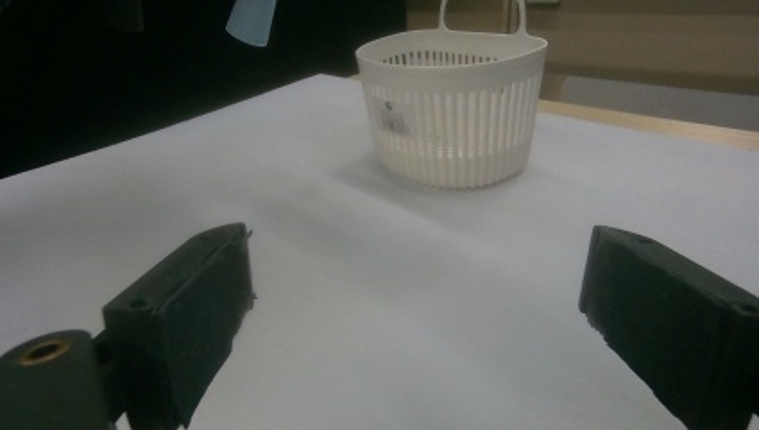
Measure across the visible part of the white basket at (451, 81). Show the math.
Actual span ≈ 13.5 cm
Opposite edges: (366, 94), (537, 94)
Apparent span = 537 - 366 = 171 px
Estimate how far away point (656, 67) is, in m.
1.265
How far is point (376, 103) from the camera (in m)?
0.319
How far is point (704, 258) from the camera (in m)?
0.234
